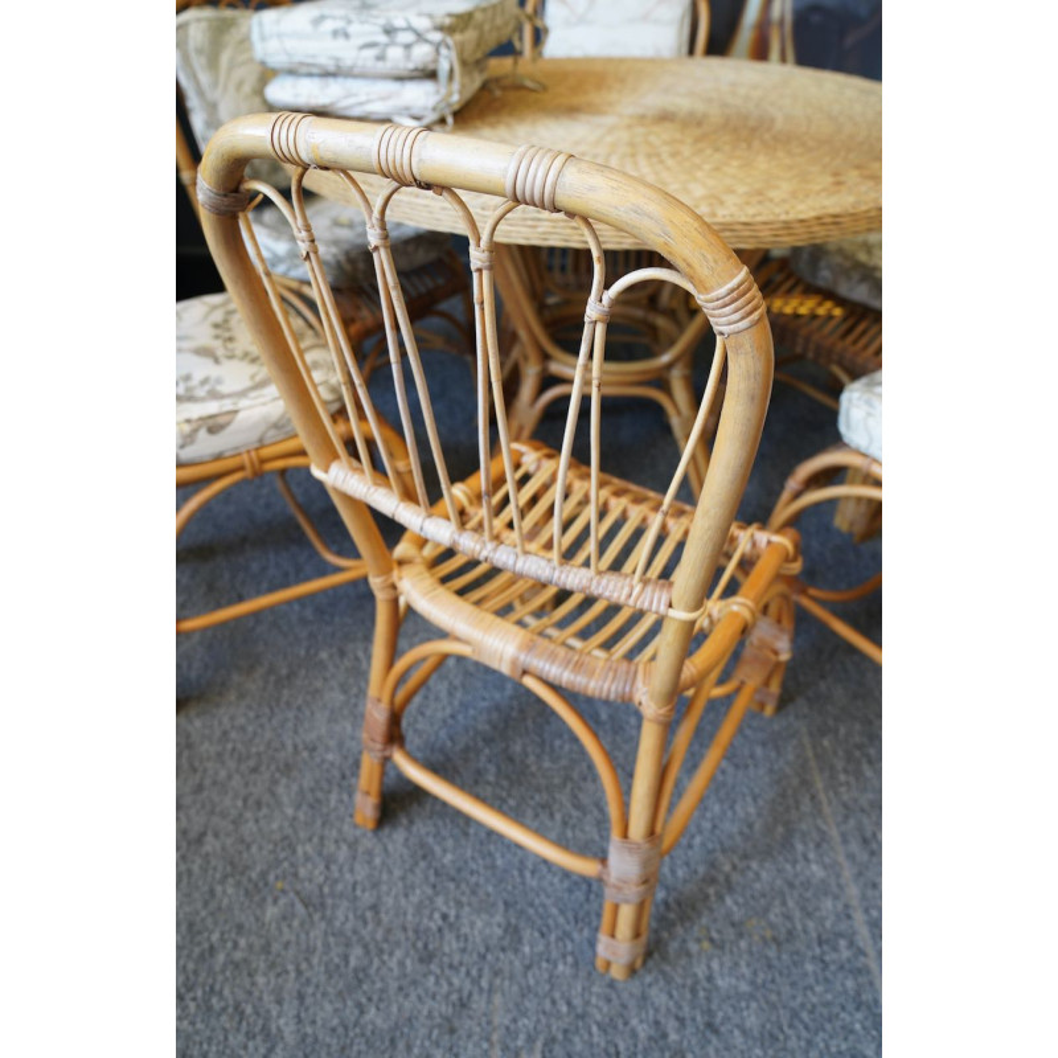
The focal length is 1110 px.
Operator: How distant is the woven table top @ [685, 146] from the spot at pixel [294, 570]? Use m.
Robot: Best guess: 0.966m.
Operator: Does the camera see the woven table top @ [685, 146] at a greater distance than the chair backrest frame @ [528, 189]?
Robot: yes
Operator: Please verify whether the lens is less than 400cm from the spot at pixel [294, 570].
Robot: yes
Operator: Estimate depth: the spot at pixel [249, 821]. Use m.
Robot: The camera is 1.540m from the spot at pixel [249, 821].
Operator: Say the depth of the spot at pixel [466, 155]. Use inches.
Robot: Approximately 32.8in.
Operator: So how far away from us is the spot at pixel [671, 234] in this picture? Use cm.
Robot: 80.0cm.
